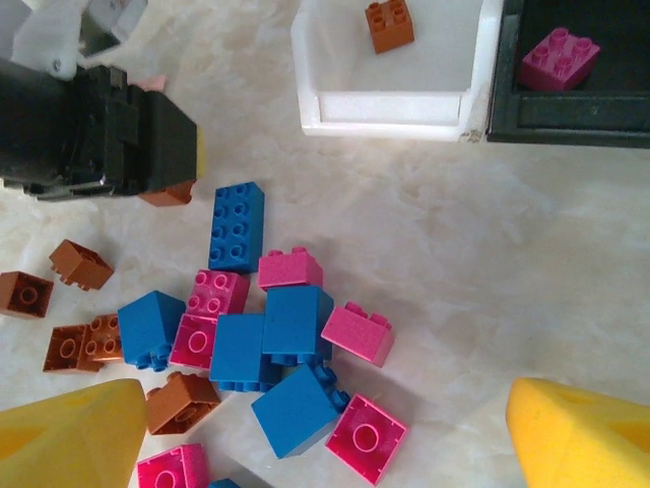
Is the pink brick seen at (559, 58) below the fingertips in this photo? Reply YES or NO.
NO
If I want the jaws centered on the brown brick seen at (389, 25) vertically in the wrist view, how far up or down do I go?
Up by 9.4 centimetres
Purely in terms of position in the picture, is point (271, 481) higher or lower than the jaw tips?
Lower
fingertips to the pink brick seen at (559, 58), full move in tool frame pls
Right by 14.4 centimetres, up by 7.2 centimetres, forward by 20.1 centimetres
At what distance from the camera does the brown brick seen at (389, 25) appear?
30.4 centimetres
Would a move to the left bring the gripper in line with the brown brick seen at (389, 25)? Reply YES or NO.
NO
